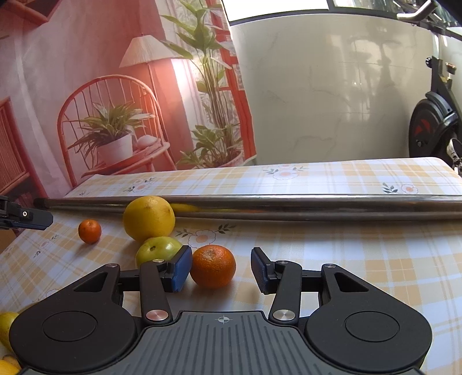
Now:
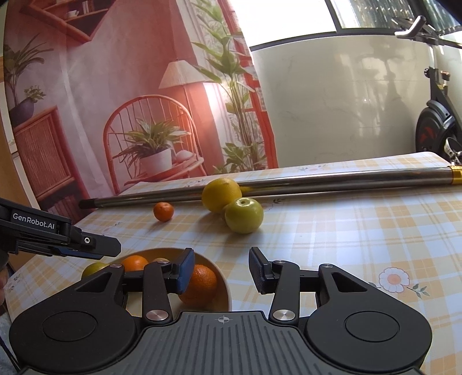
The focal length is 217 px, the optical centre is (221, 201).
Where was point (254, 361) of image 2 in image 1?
on the gripper
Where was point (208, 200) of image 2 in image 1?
[128, 226]
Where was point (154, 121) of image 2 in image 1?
[112, 105]
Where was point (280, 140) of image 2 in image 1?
[259, 122]
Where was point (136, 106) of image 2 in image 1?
[93, 89]
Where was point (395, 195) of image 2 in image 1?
[397, 236]
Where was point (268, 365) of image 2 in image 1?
on the gripper
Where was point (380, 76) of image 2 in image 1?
[374, 60]
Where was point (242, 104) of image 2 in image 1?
[216, 83]
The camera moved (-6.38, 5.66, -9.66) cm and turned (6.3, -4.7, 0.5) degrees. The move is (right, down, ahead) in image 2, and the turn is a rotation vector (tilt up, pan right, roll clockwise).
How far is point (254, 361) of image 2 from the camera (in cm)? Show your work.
Same point in image 1: it moves with the camera, so can't triangulate
Depth by eye ≈ 3.9 cm
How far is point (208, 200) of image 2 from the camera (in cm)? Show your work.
Same point in image 1: (128, 226)
Lens distortion: too large to triangulate
Depth by eye ≈ 32.7 cm
